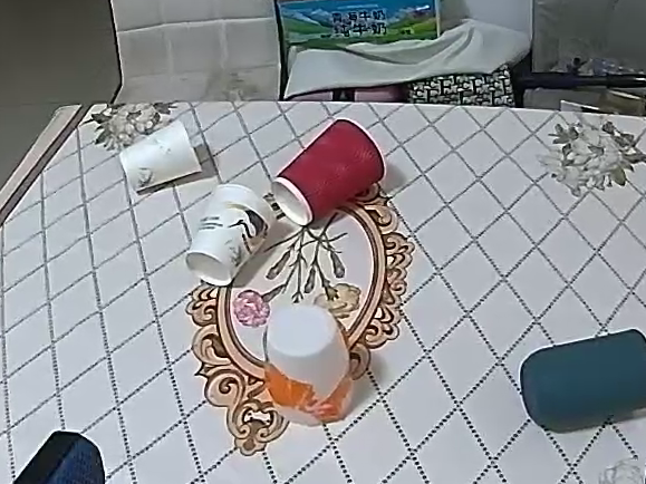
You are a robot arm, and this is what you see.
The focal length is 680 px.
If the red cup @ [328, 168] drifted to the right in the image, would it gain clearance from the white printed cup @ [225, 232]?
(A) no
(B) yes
B
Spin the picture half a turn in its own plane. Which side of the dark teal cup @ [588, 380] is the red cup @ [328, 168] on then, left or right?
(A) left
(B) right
B
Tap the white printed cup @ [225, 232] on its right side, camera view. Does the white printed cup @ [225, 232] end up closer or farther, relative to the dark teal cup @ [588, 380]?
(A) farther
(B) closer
A
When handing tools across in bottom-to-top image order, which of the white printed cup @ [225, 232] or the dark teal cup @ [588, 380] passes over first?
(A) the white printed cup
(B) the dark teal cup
B
